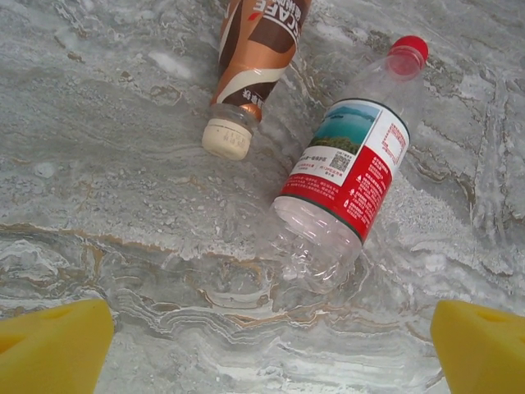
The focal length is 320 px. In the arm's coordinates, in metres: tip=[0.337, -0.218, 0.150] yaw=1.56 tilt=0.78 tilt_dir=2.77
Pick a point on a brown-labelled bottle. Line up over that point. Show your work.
Brown-labelled bottle: at (260, 39)
Going straight down, the gripper lands at: (204, 301)
Error right in the image ~ 0.018 m
Error up in the image ~ 0.166 m
Image right, in the arm's axes = (cos(yaw), sin(yaw)) = (cos(1.56), sin(1.56)) = (0.011, 1.000)
Image up, in the arm's axes = (-sin(yaw), cos(yaw)) = (-1.000, 0.011)
Move = error right * image right + error up * image up = 0.018 * (0.011, 1.000) + 0.166 * (-1.000, 0.011) = (-0.166, 0.020) m
Target = tip + move = (0.337, -0.218) + (-0.166, 0.020) = (0.171, -0.198) m
Distance to move = sqrt((-0.166)**2 + 0.020**2) = 0.167 m
Lined up before moving (within 0.02 m)? 0.167 >= 0.02, so no
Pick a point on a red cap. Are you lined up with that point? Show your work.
Red cap: at (408, 49)
Going straight down, the gripper lands at: (204, 301)
Error right in the image ~ 0.151 m
Error up in the image ~ 0.202 m
Image right, in the arm's axes = (cos(yaw), sin(yaw)) = (cos(1.56), sin(1.56)) = (0.011, 1.000)
Image up, in the arm's axes = (-sin(yaw), cos(yaw)) = (-1.000, 0.011)
Move = error right * image right + error up * image up = 0.151 * (0.011, 1.000) + 0.202 * (-1.000, 0.011) = (-0.200, 0.153) m
Target = tip + move = (0.337, -0.218) + (-0.200, 0.153) = (0.137, -0.065) m
Distance to move = sqrt((-0.200)**2 + 0.153**2) = 0.252 m
Lined up (within 0.02 m)? 0.252 >= 0.02, so no
